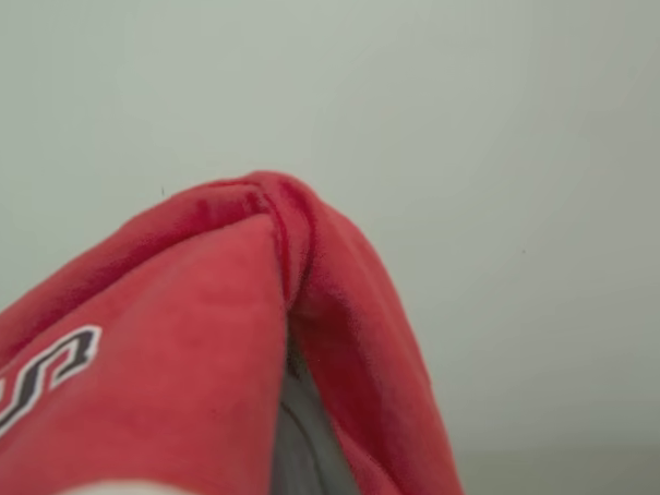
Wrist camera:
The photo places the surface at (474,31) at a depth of 77.1 cm.
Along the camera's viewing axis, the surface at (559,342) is 88.7 cm out.
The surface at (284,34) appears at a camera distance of 71.0 cm.
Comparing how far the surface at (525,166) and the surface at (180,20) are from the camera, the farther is the surface at (525,166).
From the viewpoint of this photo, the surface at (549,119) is 81.9 cm away.
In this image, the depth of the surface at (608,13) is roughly 81.3 cm.
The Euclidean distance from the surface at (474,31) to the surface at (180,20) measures 39.6 cm.
